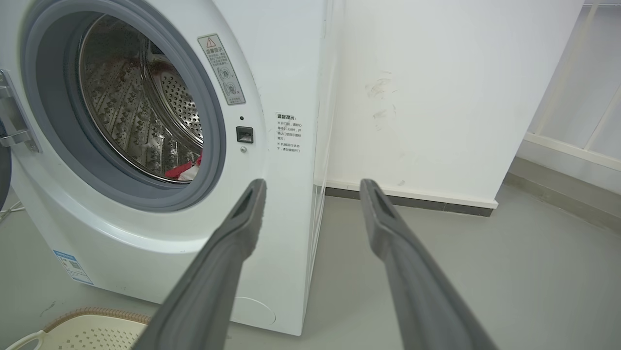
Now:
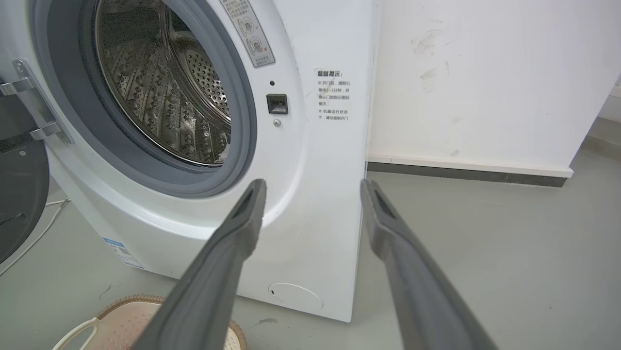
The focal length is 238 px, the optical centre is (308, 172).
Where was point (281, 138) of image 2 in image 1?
[246, 162]
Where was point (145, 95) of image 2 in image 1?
[116, 110]
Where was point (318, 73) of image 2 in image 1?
[278, 115]
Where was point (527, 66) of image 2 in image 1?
[457, 115]
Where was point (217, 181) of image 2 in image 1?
[183, 197]
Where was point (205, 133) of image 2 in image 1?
[172, 151]
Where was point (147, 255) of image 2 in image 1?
[100, 270]
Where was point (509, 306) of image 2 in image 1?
hidden
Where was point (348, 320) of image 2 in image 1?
[299, 333]
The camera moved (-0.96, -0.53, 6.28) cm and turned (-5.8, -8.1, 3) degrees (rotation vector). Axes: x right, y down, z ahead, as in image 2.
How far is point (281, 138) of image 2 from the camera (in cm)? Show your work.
Match in image 1: (246, 162)
Lens distortion: small
Without the rotation = (246, 162) rotated by (5.8, 8.1, -3) degrees = (279, 141)
Disparity in y = 141 − 138 = 3 px, too small to triangulate
Depth ≈ 28.9 cm
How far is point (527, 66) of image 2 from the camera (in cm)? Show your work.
Match in image 1: (457, 115)
Lens distortion: too large to triangulate
Depth ≈ 63.2 cm
